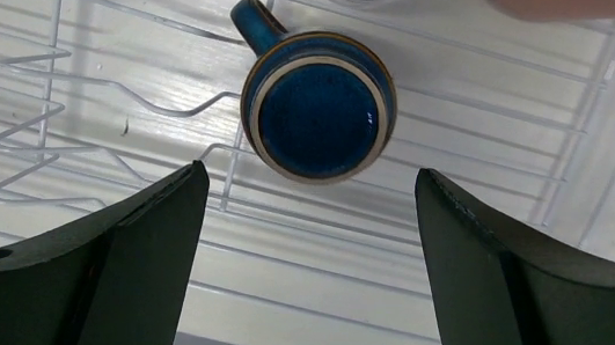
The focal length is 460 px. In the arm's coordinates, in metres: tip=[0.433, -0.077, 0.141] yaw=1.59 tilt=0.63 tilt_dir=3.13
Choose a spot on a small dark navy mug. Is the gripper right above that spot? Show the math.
Small dark navy mug: at (319, 102)
Spot straight below the gripper: (312, 155)
Gap right in the image ≈ 0.002 m
Gap up in the image ≈ 0.020 m
Image right, in the arm's axes = (cos(yaw), sin(yaw)) = (cos(1.59), sin(1.59)) = (-0.019, 1.000)
Image up, in the arm's axes = (-sin(yaw), cos(yaw)) = (-1.000, -0.019)
Move = gap right × image right + gap up × image up = 0.002 × (-0.019, 1.000) + 0.020 × (-1.000, -0.019) = (-0.020, 0.002) m
Goal = tip + move = (0.433, -0.077) + (-0.020, 0.002) = (0.413, -0.075) m
Distance to move = √((-0.020)² + 0.002²) = 0.02010 m
Lined up (within 0.02 m)? 0.02010 ≥ 0.02, so no
